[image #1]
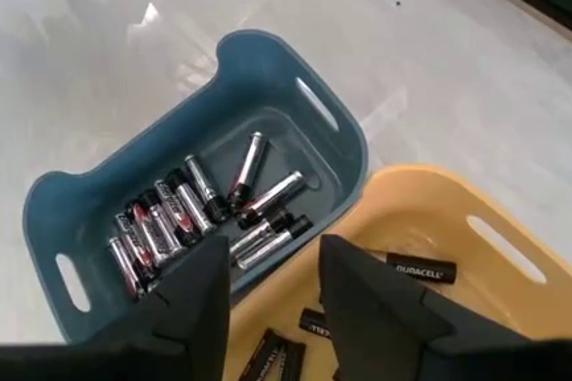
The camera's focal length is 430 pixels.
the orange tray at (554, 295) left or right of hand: Right.
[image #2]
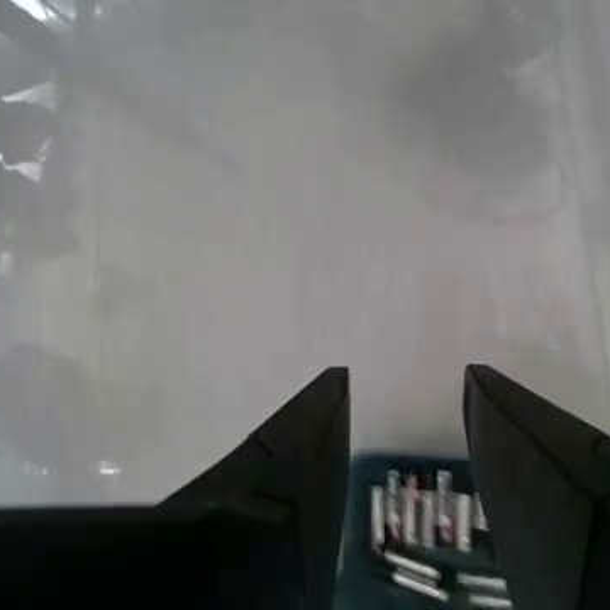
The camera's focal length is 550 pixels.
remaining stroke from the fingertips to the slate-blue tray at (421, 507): 6.4 inches.
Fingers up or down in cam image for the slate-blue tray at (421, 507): Down.
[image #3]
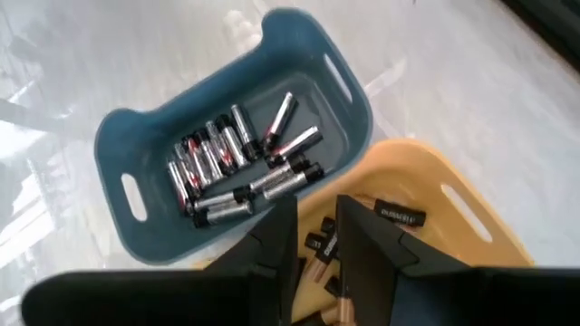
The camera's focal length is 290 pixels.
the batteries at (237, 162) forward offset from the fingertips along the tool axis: 4.0 inches.
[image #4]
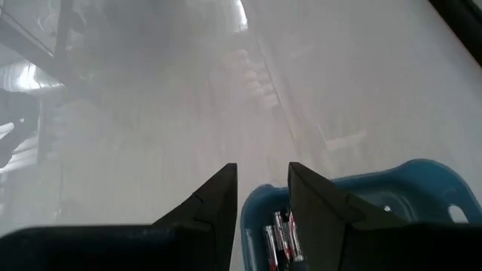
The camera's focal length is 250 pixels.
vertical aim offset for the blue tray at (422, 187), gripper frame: Down 1.9 inches.
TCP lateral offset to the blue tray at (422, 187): Right 5.2 inches.
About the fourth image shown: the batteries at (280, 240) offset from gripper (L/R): Right 0.9 inches.
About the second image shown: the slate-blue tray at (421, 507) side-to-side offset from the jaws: Right 1.1 inches.
